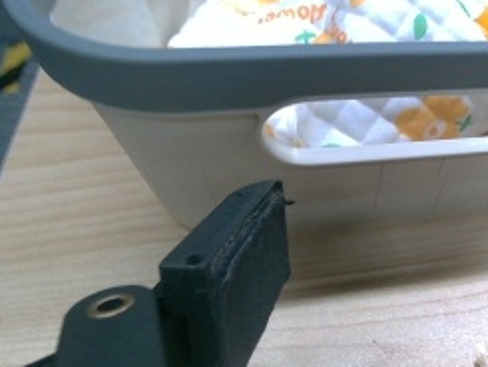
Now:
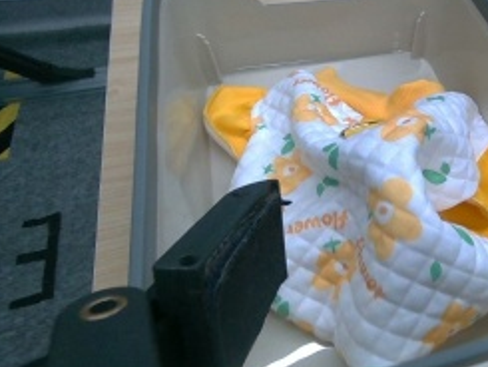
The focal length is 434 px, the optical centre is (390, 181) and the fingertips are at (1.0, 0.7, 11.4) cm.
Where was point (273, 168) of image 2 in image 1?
out of view
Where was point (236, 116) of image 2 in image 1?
out of view
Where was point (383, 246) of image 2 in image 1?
out of view
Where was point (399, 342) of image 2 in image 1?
[368, 114]
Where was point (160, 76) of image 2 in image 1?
out of view
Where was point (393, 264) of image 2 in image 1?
[369, 11]
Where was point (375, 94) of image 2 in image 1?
out of view
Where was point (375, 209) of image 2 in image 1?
out of view
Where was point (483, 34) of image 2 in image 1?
out of view
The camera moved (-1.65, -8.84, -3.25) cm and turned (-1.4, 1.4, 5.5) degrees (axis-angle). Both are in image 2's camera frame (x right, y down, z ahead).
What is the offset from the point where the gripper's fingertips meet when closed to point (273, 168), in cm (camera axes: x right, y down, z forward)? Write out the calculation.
In image 1: out of view, so can't triangulate
Depth by eye ≈ 24.6 cm
Right of the camera = (x - centre x) × depth / focal length = (273 - 390) × 24.6 / 434 = -6.6 cm
Down from the camera = (y - centre y) × depth / focal length = (168 - 181) × 24.6 / 434 = -0.7 cm
From the fingertips = (right, down, depth) - fingertips = (-6.6, -0.7, 24.6) - (1.0, 0.7, 11.4) = (-7.6, -1.4, 13.2) cm
Would the fingertips close on that exact spot? no
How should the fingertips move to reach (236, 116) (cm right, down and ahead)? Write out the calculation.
In image 1: out of view, so can't triangulate
Depth by eye ≈ 27.7 cm
Right of the camera = (x - centre x) × depth / focal length = (236 - 390) × 27.7 / 434 = -9.8 cm
Down from the camera = (y - centre y) × depth / focal length = (116 - 181) × 27.7 / 434 = -4.1 cm
From the fingertips = (right, down, depth) - fingertips = (-9.8, -4.1, 27.7) - (1.0, 0.7, 11.4) = (-10.8, -4.8, 16.3) cm
Would the fingertips close on that exact spot? no
